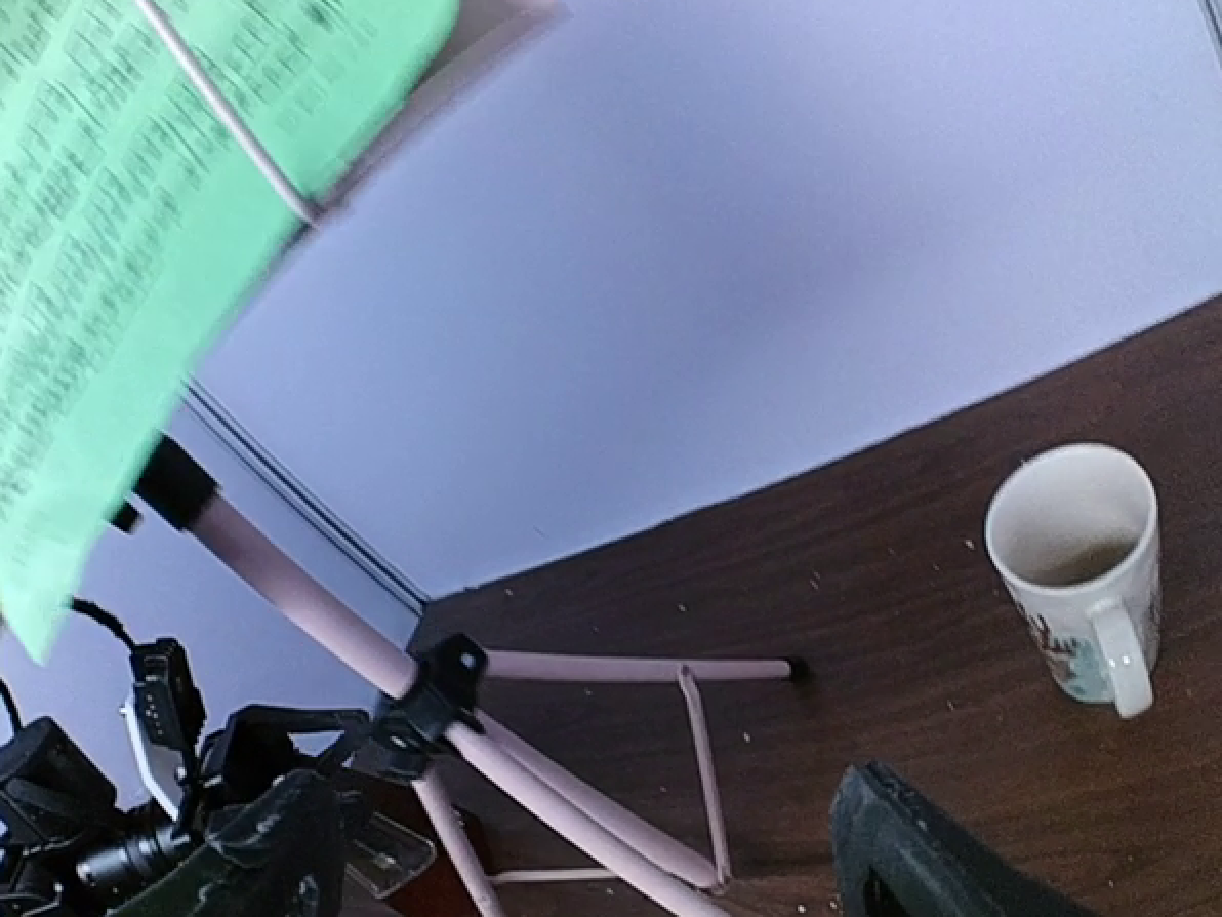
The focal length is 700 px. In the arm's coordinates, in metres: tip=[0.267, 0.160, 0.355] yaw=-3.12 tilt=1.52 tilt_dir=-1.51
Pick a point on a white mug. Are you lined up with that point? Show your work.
White mug: pixel (1073, 517)
Spot straight below the gripper: below the image
Offset right in the image ≈ 0.154 m
Offset up in the image ≈ 0.202 m
Image right, in the arm's axes = (cos(yaw), sin(yaw)) = (cos(-3.12), sin(-3.12)) = (-1.000, -0.022)
Image up, in the arm's axes = (-sin(yaw), cos(yaw)) = (0.022, -1.000)
Move = offset right × image right + offset up × image up = 0.154 × (-1.000, -0.022) + 0.202 × (0.022, -1.000) = (-0.150, -0.205) m
Goal = tip + move = (0.267, 0.160) + (-0.150, -0.205) = (0.117, -0.045) m
Length of the move = √((-0.150)² + (-0.205)²) = 0.254 m
Lined up (within 0.02 m)? 0.254 ≥ 0.02, so no
